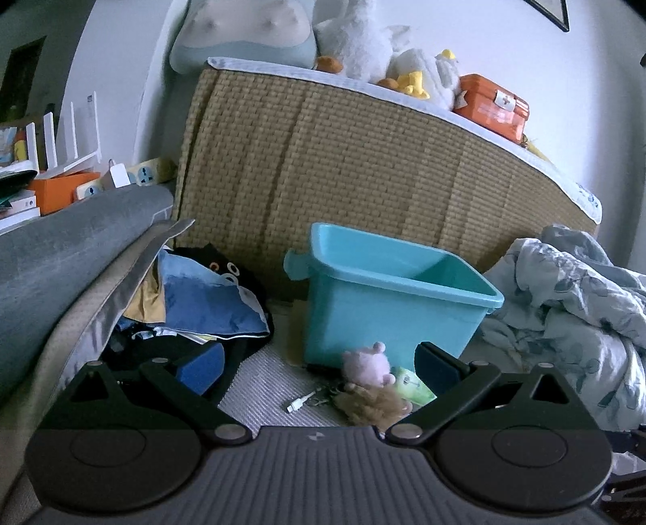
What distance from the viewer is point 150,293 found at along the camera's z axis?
11.38 inches

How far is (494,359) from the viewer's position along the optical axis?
44.9cm

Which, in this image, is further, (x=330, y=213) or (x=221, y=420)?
(x=330, y=213)

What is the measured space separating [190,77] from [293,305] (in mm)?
556

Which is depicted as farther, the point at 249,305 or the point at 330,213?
the point at 330,213

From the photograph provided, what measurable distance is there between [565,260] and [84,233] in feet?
2.186

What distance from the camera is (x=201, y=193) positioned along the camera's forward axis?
1.656 feet

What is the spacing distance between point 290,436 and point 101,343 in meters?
0.265

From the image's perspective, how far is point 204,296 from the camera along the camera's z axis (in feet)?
1.204

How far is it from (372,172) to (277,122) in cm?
19.3

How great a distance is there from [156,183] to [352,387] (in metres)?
0.518

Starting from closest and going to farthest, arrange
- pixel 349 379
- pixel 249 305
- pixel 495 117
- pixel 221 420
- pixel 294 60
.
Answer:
1. pixel 221 420
2. pixel 349 379
3. pixel 249 305
4. pixel 294 60
5. pixel 495 117

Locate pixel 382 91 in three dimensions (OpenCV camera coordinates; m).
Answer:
(0.119, -0.332, 0.482)

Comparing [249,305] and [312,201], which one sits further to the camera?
[312,201]

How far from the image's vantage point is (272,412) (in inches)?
11.64

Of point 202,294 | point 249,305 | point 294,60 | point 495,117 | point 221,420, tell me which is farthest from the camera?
point 495,117

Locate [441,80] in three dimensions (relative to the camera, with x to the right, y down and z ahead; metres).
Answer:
(0.267, -0.415, 0.527)

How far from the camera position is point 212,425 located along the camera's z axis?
0.062 meters

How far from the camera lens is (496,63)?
23.03 inches

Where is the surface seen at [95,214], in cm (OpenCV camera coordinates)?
(-26.1, -6.5, 27.7)

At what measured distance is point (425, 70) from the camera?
0.516 meters

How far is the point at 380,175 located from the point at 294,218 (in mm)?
178

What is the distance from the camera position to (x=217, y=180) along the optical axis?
50.1 cm
